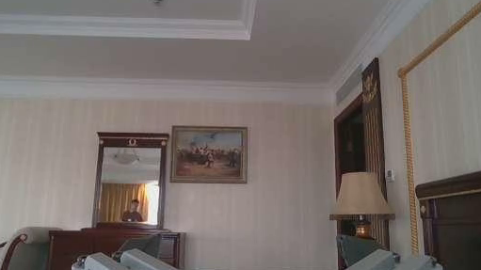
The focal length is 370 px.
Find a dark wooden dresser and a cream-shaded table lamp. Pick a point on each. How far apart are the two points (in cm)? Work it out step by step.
Dark wooden dresser: at (69, 245), depth ≈ 322.0 cm
Cream-shaded table lamp: at (361, 199), depth ≈ 245.4 cm
Gap in the image plane ≈ 235.0 cm
Depth gap = 322.0 - 245.4 = 76.6 cm
Straight-line distance = √(gap in the image plane² + depth gap²) = √(235.0² + 76.6²) = 247.2 cm
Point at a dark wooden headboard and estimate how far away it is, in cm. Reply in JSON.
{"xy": [478, 214], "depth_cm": 163.5}
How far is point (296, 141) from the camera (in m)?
3.945
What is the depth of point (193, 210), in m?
3.773
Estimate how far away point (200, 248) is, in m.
3.701
